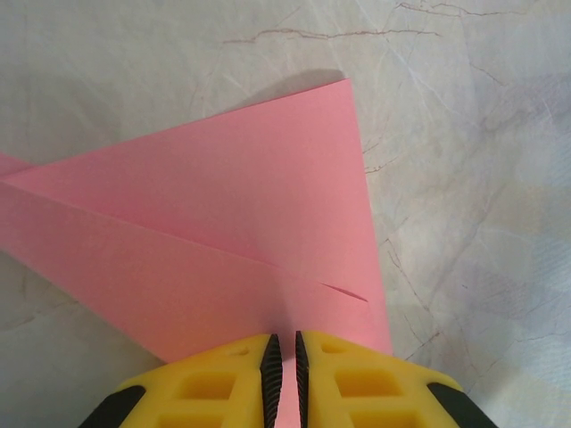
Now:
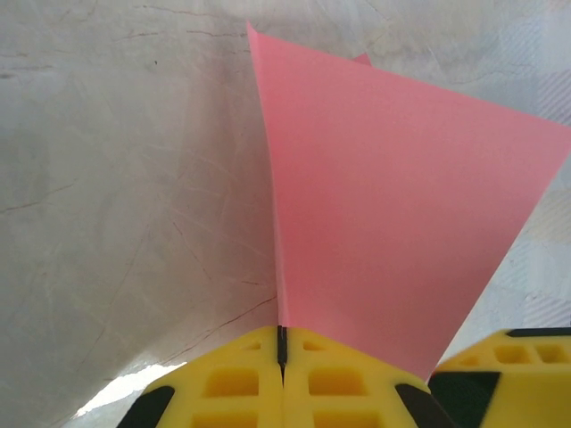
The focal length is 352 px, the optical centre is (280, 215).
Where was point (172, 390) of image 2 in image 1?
on the gripper
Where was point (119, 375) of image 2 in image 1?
out of view
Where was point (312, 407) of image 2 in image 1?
on the gripper
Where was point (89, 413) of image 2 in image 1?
out of view
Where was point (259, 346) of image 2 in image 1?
on the gripper
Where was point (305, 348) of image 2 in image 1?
on the gripper
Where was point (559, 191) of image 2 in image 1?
out of view
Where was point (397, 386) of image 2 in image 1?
on the gripper
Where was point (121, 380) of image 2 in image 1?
out of view
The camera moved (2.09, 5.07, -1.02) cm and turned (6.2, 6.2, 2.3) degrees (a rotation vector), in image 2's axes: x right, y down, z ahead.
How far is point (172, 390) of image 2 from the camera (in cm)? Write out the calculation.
In image 1: it moves with the camera, so can't triangulate
Depth by eye ≈ 6.1 cm
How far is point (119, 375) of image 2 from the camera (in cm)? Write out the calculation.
In image 1: out of view, so can't triangulate
Depth by eye ≈ 9.3 cm
